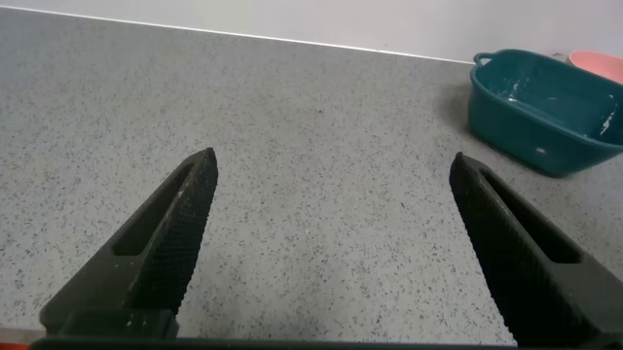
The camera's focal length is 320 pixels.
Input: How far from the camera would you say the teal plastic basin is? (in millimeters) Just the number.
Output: 483
